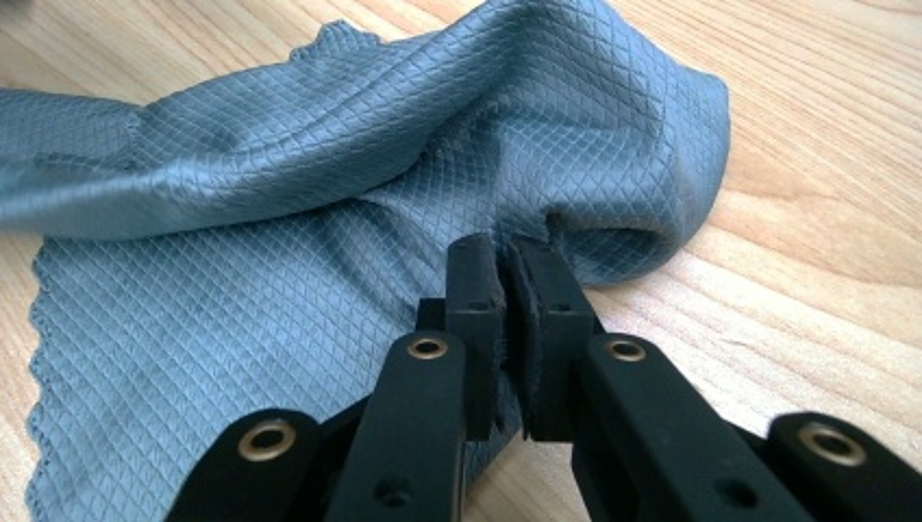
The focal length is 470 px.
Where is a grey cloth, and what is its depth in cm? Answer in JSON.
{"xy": [329, 218], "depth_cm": 10.5}
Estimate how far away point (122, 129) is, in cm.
11.3
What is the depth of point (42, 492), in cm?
9.6
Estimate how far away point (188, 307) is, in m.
0.096
